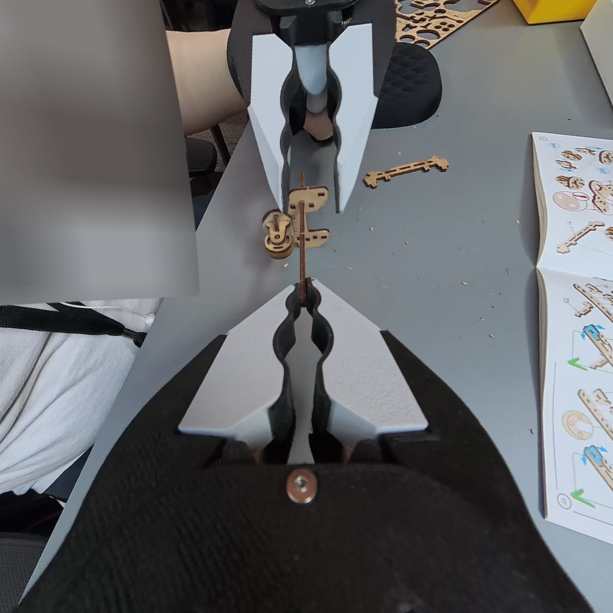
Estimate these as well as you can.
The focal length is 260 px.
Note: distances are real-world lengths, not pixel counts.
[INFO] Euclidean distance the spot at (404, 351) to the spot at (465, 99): 12.6 inches
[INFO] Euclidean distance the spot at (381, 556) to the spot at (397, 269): 6.9 inches
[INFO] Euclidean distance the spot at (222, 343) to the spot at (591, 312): 8.7 inches
